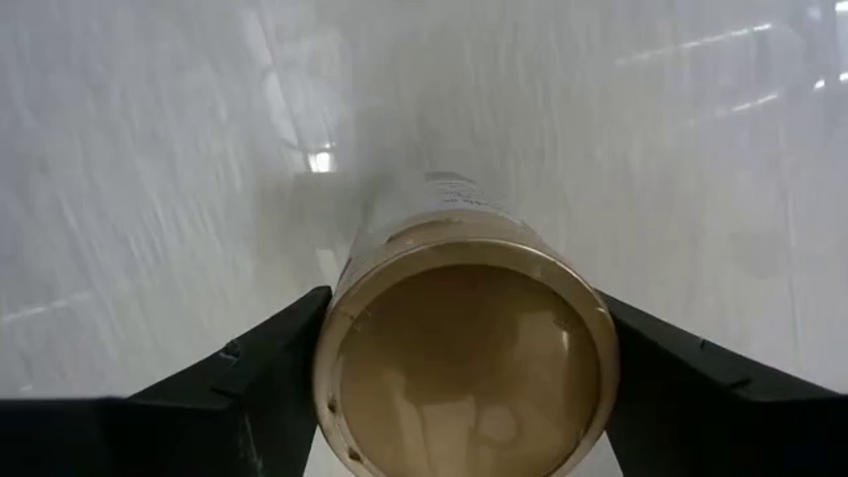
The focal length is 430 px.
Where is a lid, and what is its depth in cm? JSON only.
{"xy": [467, 379], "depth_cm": 8.3}
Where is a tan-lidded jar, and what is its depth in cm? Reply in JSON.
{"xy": [467, 353], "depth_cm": 8.2}
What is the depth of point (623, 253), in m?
0.206
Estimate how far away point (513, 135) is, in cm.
19.2
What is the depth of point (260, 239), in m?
0.194
